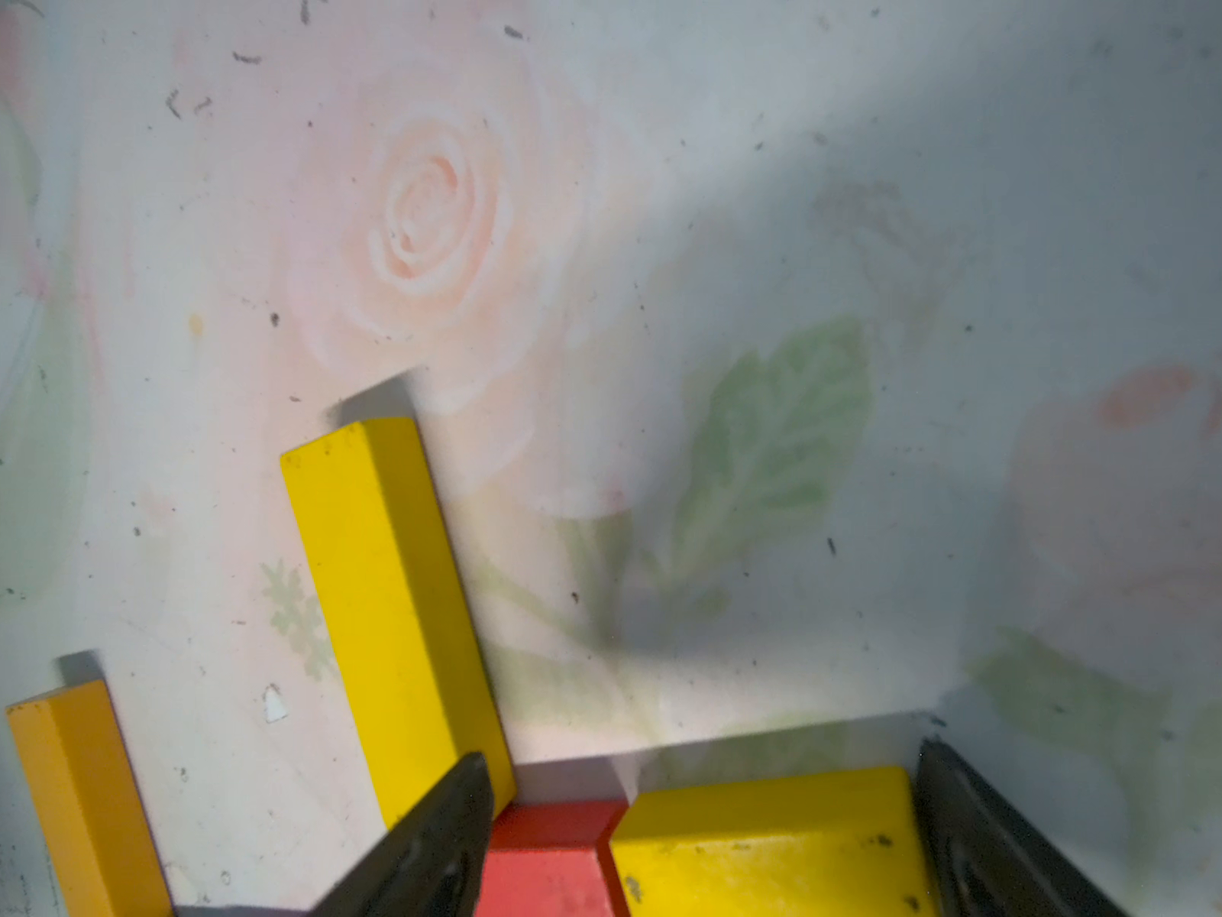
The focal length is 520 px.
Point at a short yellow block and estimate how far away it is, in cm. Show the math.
Location: (759, 834)
Edge pixels: (612, 841), (923, 841)
Apparent size = 923 − 612 = 311 px
True size ≈ 5.7 cm
Distance from the camera = focal length × true size / apparent size = 520 × 5.7 / 311 = 9.5 cm
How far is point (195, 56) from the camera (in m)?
0.137
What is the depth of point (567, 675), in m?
0.120
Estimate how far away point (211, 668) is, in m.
0.165
